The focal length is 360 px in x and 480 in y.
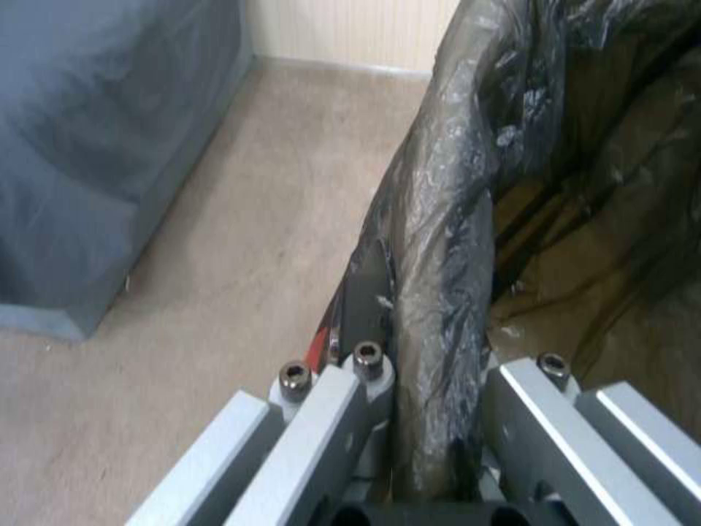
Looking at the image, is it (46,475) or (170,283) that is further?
(170,283)

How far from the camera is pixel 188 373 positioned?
0.546 m

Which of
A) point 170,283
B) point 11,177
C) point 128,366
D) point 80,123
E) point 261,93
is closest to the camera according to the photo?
point 11,177

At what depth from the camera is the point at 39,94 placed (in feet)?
1.346

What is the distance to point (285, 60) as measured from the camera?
3.473 ft

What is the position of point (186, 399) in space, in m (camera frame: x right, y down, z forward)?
(-0.244, 0.148, 0.524)

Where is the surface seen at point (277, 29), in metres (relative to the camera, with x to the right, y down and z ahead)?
(-0.212, -0.508, 1.010)

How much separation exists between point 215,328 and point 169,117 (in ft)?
0.944

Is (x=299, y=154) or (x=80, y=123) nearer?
(x=80, y=123)

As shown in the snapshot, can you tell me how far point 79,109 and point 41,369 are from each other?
1.047ft

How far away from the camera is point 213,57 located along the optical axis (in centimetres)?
74.0

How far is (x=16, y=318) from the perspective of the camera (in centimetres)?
55.2

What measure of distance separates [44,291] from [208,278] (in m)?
0.235

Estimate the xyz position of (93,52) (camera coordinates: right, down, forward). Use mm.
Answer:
(-345, -214, 469)

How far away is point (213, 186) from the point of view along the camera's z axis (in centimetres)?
77.0

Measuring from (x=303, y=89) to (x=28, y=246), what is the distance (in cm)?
71.7

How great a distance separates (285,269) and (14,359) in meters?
0.436

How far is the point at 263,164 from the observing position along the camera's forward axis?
0.809 metres

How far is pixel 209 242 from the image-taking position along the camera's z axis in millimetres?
685

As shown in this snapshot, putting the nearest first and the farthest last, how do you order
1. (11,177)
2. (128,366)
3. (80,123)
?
(11,177) → (80,123) → (128,366)

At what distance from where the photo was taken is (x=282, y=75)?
102.1 cm

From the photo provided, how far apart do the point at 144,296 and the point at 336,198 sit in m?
0.387

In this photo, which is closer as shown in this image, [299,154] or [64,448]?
[64,448]
